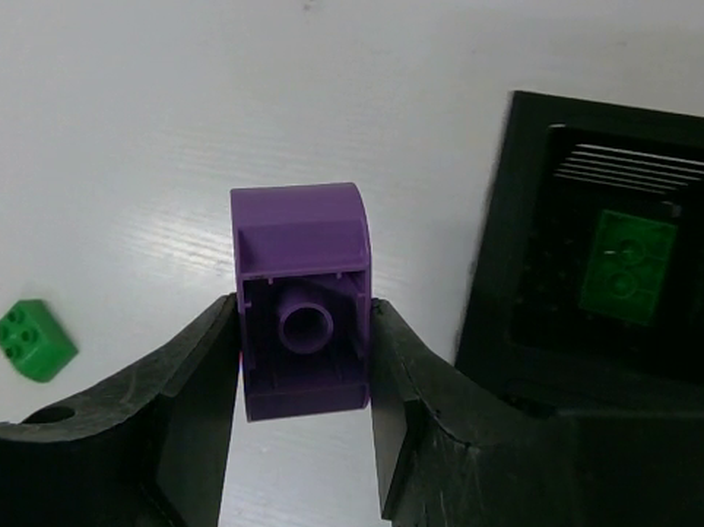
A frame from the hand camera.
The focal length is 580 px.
Where in the image can you see a black slotted bin? (500,272)
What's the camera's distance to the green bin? I can't spot any green bin.
Can the camera see the purple plastic brick right now? Reply YES or NO. YES.
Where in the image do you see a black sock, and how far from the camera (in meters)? I can't find the black sock in this picture.
